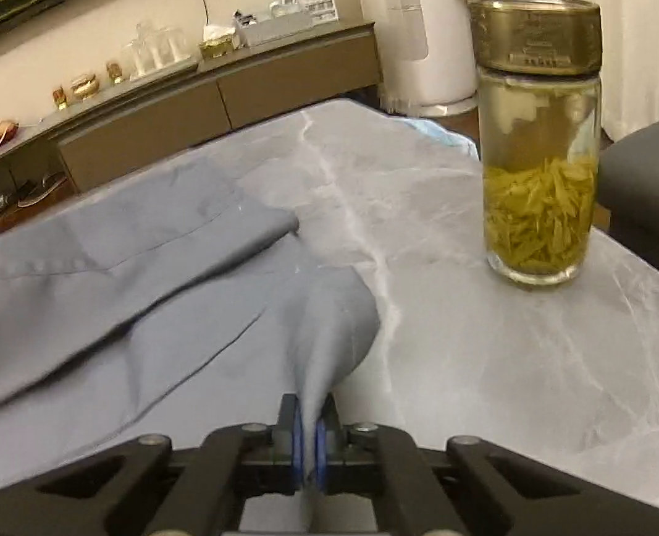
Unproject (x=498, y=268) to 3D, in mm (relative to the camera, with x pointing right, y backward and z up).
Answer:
(92, -237, 1)

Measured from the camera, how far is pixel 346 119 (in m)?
0.480

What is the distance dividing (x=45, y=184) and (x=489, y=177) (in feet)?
5.695

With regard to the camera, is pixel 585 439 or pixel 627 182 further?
pixel 627 182

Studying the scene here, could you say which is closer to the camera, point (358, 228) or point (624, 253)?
point (624, 253)

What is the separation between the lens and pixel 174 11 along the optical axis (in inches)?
61.01

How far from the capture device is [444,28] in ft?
4.969

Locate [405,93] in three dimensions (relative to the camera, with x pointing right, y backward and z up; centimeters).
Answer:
(29.5, -164.8, 67.1)

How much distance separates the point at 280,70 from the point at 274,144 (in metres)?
1.152

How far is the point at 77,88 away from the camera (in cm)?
150.3

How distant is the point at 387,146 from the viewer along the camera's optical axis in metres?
0.407

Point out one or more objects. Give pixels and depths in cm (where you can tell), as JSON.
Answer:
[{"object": "trousers", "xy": [69, 300]}, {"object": "gold lid", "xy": [540, 38], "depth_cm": 14.8}]

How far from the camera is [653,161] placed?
0.446 m

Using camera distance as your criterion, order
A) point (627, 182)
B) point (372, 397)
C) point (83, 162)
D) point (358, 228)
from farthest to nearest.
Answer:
point (83, 162)
point (627, 182)
point (358, 228)
point (372, 397)

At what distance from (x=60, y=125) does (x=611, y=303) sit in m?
1.622

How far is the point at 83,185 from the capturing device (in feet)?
4.575

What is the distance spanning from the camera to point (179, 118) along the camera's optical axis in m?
1.423

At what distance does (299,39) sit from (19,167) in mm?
1177
